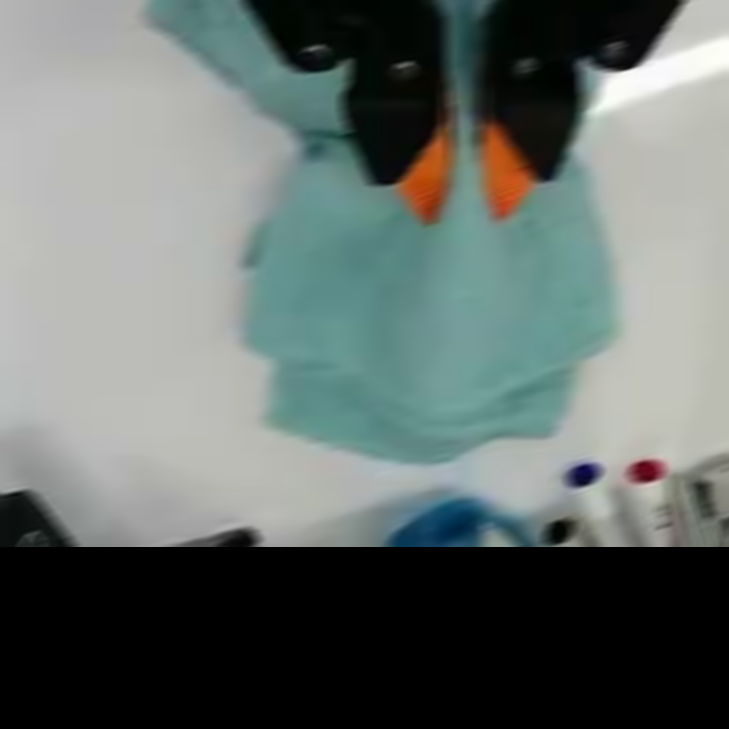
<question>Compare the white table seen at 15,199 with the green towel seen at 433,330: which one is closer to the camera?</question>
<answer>The green towel.</answer>
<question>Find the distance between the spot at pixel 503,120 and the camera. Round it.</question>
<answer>12 cm.</answer>
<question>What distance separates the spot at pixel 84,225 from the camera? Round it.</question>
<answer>25 cm.</answer>
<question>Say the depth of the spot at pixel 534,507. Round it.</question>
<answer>28 cm.</answer>
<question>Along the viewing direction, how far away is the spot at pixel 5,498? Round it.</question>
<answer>23 cm.</answer>
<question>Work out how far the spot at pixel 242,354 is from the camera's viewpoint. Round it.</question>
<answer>26 cm.</answer>
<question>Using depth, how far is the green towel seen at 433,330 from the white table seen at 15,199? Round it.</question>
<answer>17 cm.</answer>
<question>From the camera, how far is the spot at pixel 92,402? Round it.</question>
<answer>27 cm.</answer>
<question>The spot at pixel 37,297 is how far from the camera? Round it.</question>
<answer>26 cm.</answer>
